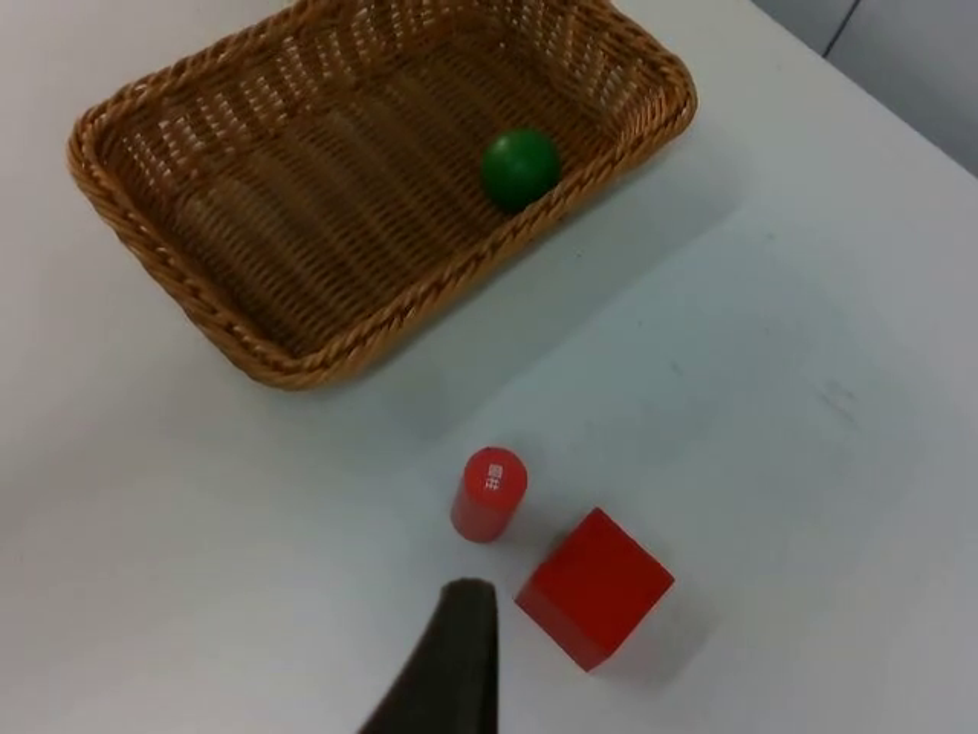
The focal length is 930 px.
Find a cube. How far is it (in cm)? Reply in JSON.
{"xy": [589, 595], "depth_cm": 40.8}
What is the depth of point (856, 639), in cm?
46.6
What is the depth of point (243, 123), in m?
0.521
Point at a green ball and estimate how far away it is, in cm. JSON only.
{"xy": [521, 161], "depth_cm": 49.7}
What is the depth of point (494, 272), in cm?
52.8
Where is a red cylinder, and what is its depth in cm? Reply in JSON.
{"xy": [494, 477], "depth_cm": 41.1}
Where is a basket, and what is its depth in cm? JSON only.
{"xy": [286, 175], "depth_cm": 52.7}
